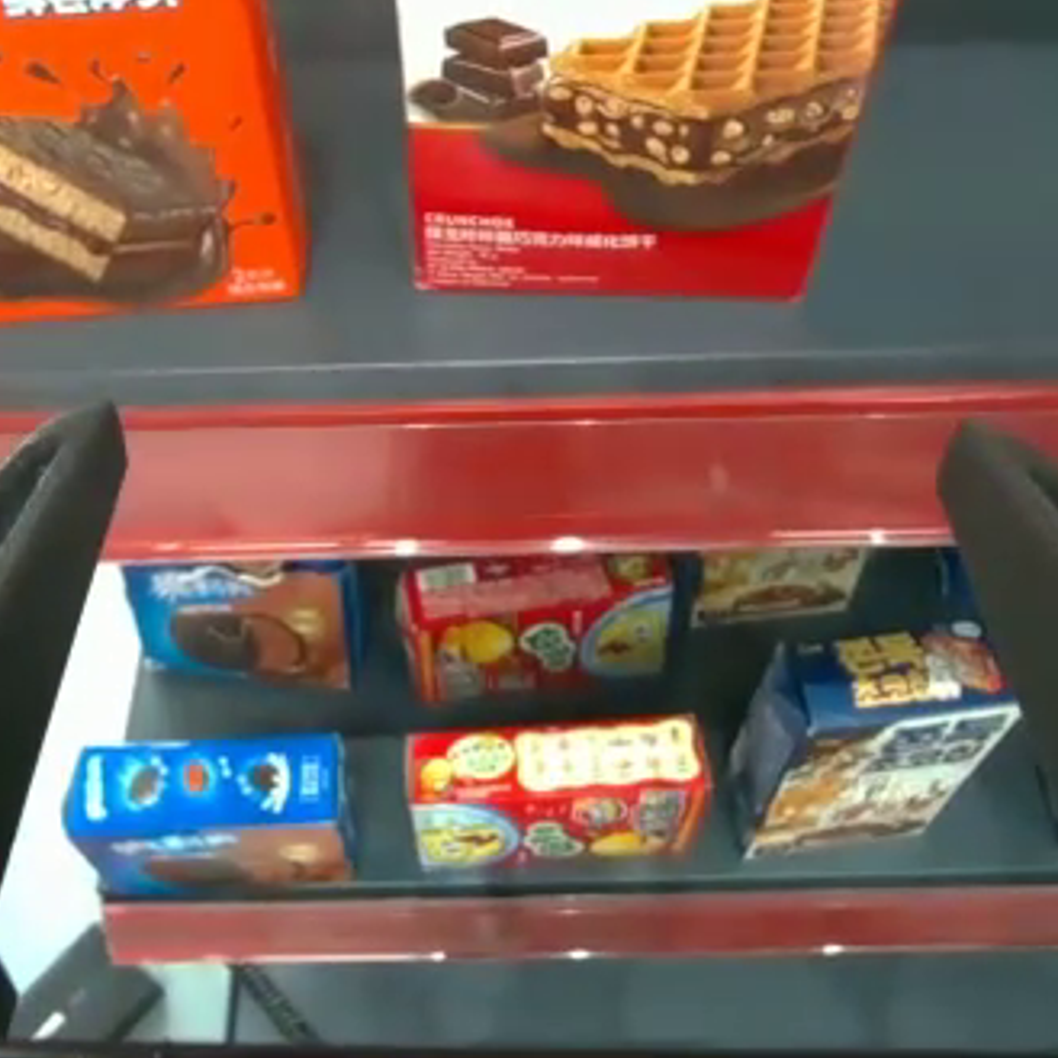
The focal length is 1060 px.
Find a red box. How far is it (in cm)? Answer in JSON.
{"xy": [557, 789], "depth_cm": 51.1}
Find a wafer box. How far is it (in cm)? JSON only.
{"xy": [644, 46], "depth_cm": 20.7}
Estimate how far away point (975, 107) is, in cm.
31.0
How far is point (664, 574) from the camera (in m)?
0.569
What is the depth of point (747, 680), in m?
0.621
